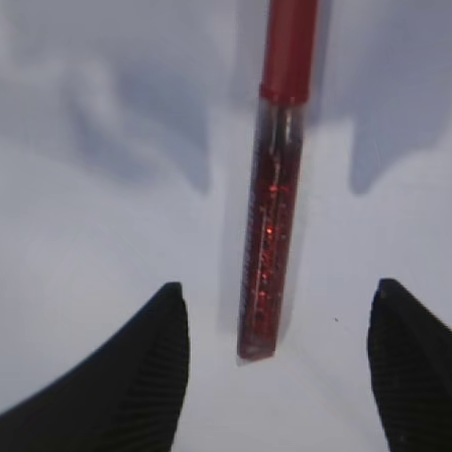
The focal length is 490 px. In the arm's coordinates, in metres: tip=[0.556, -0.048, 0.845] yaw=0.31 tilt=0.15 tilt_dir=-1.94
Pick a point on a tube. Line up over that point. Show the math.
Tube: at (273, 200)
Spot straight below the gripper: (285, 213)
Offset right in the picture ≈ -0.004 m
Offset up in the picture ≈ 0.005 m
Picture right, in the arm's axes = (cos(yaw), sin(yaw)) = (cos(0.31), sin(0.31)) = (0.952, 0.305)
Picture up, in the arm's axes = (-sin(yaw), cos(yaw)) = (-0.305, 0.952)
Move = offset right × picture right + offset up × picture up = -0.004 × (0.952, 0.305) + 0.005 × (-0.305, 0.952) = (-0.005, 0.004) m
New position = tip + move = (0.556, -0.048) + (-0.005, 0.004) = (0.551, -0.044) m
Length of the move = √((-0.005)² + 0.004²) = 0.006 m
Lined up already (within 0.02 m)? 0.006 < 0.02, so yes
